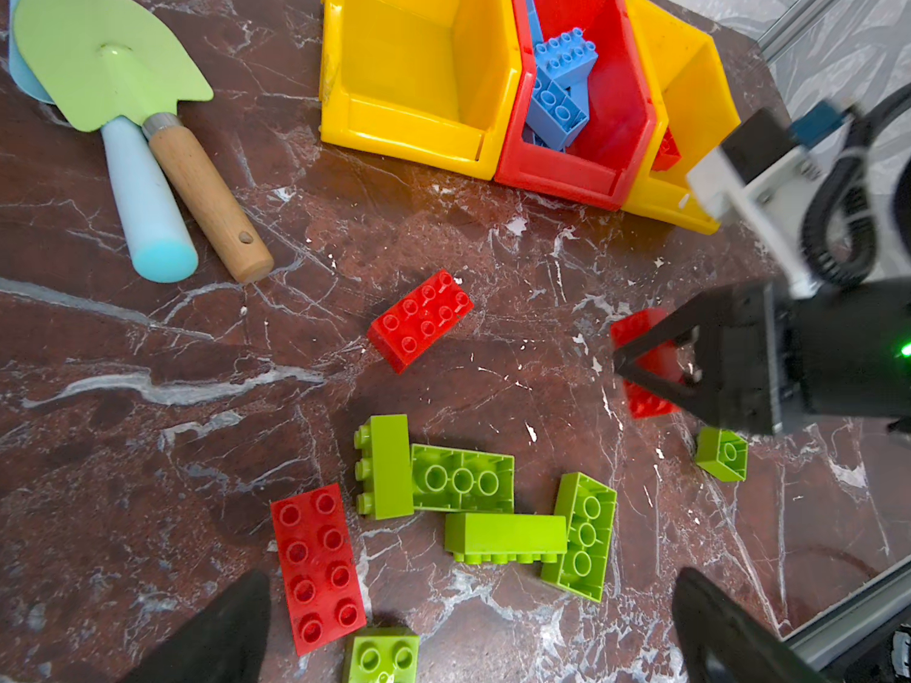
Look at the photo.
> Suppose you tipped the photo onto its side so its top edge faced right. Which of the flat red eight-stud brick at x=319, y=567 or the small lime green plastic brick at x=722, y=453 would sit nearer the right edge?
the small lime green plastic brick
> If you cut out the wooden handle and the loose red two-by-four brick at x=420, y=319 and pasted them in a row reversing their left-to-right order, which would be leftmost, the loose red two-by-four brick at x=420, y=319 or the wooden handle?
the loose red two-by-four brick
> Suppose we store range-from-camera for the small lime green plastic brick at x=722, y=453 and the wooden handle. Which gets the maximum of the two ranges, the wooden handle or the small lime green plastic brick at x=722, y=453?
the small lime green plastic brick
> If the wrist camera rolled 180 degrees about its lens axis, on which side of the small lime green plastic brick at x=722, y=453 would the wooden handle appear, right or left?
right
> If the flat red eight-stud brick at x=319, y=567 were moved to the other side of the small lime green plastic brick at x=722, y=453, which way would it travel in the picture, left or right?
right
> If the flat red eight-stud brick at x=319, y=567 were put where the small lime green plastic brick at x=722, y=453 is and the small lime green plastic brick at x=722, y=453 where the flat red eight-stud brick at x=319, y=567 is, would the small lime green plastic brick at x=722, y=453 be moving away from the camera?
no
